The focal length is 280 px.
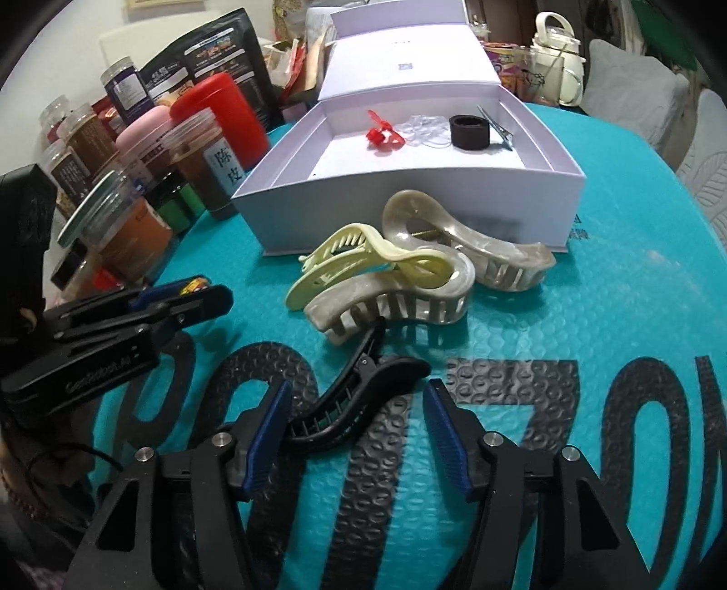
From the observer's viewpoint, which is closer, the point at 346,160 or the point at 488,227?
the point at 488,227

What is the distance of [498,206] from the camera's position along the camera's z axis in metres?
0.132

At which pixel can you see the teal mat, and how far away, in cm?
(591, 309), 11.8 cm

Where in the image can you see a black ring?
(469, 132)

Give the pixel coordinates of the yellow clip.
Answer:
(364, 259)

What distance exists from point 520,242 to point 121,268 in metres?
0.365

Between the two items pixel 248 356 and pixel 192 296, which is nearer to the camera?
pixel 192 296

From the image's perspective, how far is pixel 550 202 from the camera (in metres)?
0.119

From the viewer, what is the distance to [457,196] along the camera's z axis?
0.134m

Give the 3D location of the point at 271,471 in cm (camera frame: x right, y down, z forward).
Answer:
(-4.3, 8.0, 11.8)

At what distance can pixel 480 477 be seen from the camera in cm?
6.0

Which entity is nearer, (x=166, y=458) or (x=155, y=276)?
(x=166, y=458)

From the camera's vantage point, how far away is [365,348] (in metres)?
0.124

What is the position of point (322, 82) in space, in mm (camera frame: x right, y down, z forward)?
(-54, -351, 325)

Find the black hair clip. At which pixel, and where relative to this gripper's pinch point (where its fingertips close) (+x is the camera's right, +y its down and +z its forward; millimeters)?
(359, 400), offset (0, 1, -18)

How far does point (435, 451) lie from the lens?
10.7 cm

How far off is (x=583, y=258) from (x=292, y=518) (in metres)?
0.223

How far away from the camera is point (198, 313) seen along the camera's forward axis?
5.25 inches

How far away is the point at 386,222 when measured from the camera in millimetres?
134

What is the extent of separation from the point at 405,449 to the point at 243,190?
7.38 inches

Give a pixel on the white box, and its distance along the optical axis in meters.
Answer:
(333, 204), 0.156 meters

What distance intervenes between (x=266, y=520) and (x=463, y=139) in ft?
1.067

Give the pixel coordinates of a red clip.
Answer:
(384,134)
